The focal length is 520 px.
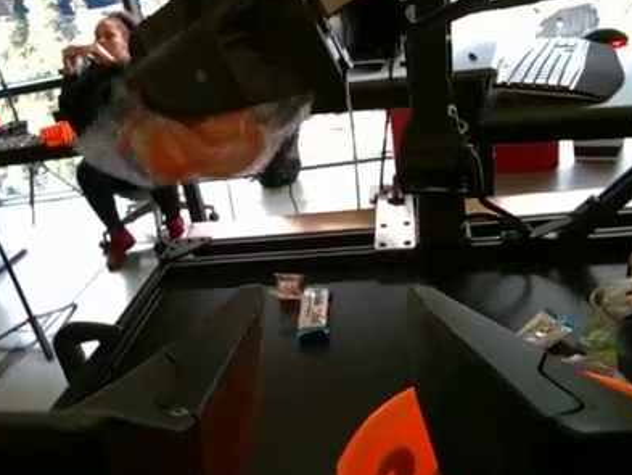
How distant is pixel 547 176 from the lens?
2.915 meters

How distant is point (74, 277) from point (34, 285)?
8.24 inches

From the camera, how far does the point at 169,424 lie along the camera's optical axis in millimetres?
54

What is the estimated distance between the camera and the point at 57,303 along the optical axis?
7.851ft

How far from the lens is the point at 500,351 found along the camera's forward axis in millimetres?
77

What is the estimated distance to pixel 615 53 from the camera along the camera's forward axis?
3.622 ft

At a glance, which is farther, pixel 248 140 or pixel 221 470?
pixel 248 140

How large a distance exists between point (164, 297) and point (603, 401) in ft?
2.088

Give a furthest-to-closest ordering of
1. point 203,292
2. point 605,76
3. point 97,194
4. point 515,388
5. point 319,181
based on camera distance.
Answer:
1. point 319,181
2. point 97,194
3. point 605,76
4. point 203,292
5. point 515,388

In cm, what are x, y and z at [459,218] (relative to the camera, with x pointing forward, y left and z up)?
(63.5, -16.8, 2.3)

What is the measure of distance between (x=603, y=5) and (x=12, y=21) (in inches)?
138.72

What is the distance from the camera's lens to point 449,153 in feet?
1.924

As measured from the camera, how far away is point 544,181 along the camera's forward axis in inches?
113.38

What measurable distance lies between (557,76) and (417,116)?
0.521 metres

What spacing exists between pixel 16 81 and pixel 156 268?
3165 mm

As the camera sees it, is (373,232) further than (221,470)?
Yes

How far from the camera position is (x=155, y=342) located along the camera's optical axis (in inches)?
22.48

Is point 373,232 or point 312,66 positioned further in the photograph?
point 373,232

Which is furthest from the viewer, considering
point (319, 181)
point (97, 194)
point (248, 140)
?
point (319, 181)

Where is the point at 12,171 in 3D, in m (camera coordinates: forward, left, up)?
(3.300, 2.041, 0.442)

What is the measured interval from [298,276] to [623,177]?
0.378m

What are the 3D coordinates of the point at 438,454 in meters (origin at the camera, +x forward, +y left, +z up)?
(0.091, -0.020, -0.037)

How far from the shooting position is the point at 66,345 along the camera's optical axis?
0.569 metres
